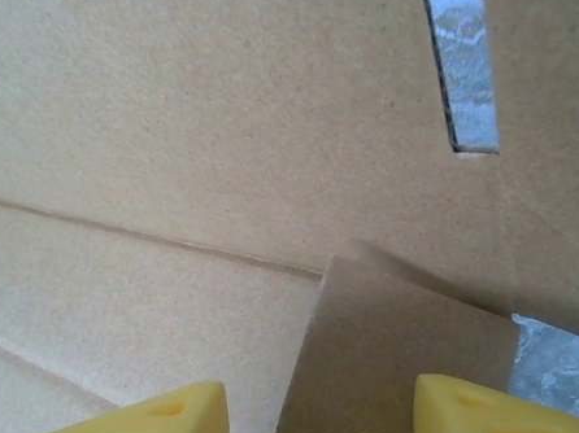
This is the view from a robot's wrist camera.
Less than 180 millimetres from the camera: is that where the point at 390,279 is?
Yes

From where this photo was taken, how far away is the point at 242,119?
92 millimetres

Looking at this photo, what's the depth of the point at 470,396?
81 millimetres

Check: the point at 133,432 nearer than 30 millimetres to camera?
No

